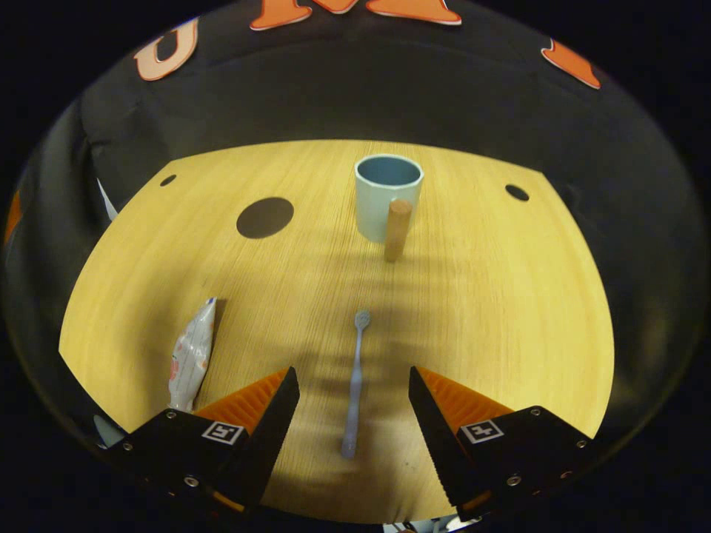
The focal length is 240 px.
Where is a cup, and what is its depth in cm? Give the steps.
Pixel: (389, 175)
Edge pixels: (356, 198), (418, 198)
Size in pixels = 418 - 356 = 62 px
Real size ≈ 5.7 cm
Distance from the camera = focal length · real size / size in pixels = 240 · 5.7 / 62 = 22.1 cm
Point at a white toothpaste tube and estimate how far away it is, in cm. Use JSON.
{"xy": [191, 349], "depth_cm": 17.7}
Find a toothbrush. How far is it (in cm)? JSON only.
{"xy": [363, 317], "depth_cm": 21.2}
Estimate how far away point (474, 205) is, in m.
0.289
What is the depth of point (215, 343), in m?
0.201
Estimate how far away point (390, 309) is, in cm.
21.7
